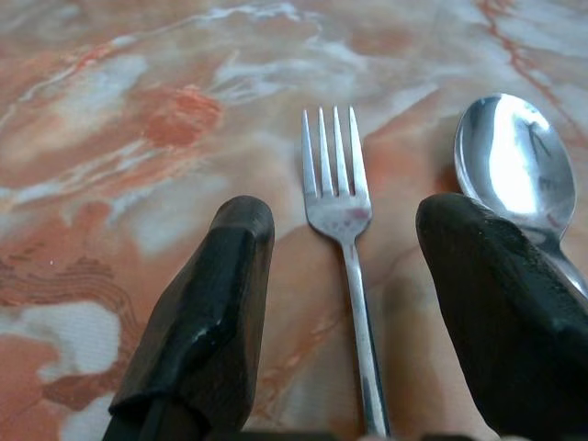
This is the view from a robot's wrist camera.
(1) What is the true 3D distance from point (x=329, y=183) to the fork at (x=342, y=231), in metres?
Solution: Straight line: 0.023 metres.
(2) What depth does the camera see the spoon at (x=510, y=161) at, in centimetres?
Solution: About 13.2 centimetres from the camera.
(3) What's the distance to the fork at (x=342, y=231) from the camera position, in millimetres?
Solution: It's about 130 millimetres away.
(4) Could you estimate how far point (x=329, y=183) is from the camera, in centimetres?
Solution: Around 14.4 centimetres.
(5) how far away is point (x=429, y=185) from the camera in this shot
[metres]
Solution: Maybe 0.144 metres.
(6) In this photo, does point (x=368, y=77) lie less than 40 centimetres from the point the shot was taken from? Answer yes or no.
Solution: yes
